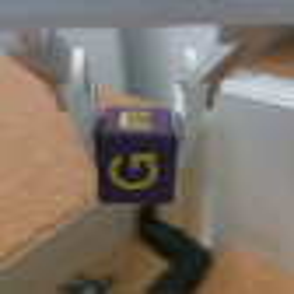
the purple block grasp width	3.7 cm
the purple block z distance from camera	17.4 cm
